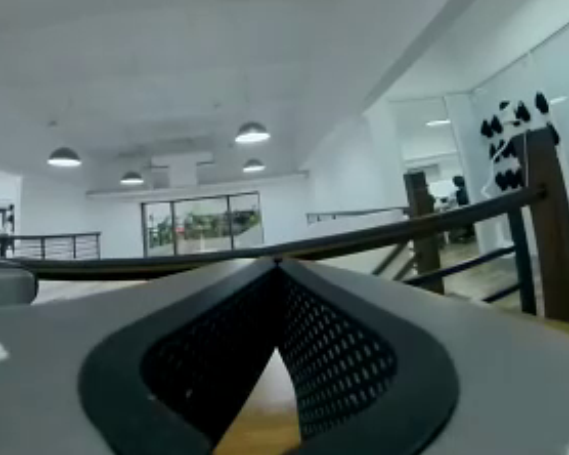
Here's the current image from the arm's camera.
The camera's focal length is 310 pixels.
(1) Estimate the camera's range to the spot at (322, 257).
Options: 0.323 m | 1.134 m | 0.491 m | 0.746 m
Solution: 1.134 m
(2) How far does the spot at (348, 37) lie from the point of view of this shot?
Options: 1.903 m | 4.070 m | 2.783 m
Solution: 2.783 m
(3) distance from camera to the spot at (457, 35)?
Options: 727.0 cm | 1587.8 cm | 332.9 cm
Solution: 332.9 cm
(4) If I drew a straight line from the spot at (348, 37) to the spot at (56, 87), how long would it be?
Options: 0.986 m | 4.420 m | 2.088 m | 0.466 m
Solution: 4.420 m
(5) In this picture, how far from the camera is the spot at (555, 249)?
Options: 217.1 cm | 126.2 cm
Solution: 126.2 cm
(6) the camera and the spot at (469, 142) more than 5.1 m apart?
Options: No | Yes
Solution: No
